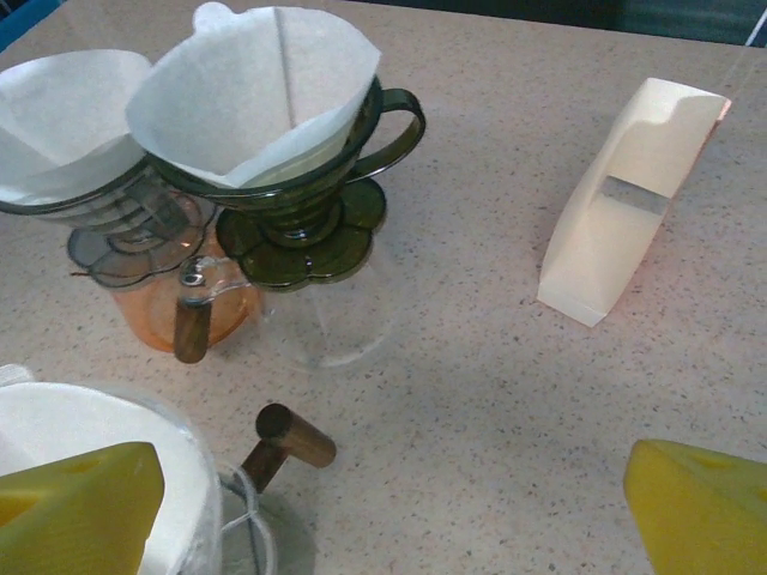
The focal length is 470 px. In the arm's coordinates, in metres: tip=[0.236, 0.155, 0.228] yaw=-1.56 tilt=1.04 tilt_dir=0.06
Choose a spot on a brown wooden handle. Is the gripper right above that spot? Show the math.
Brown wooden handle: pixel (193, 316)
Going straight down, the gripper lands at: (419, 554)
Error right in the image ≈ -0.131 m
Error up in the image ≈ 0.122 m
Image right, in the arm's axes = (cos(yaw), sin(yaw)) = (cos(-1.56), sin(-1.56)) = (0.011, -1.000)
Image up, in the arm's axes = (-sin(yaw), cos(yaw)) = (1.000, 0.011)
Move = error right × image right + error up × image up = -0.131 × (0.011, -1.000) + 0.122 × (1.000, 0.011) = (0.121, 0.132) m
New position = tip + move = (0.236, 0.155) + (0.121, 0.132) = (0.357, 0.287) m
Length of the move = √(0.121² + 0.132²) = 0.179 m
Lined up (within 0.02 m)? 0.179 ≥ 0.02, so no
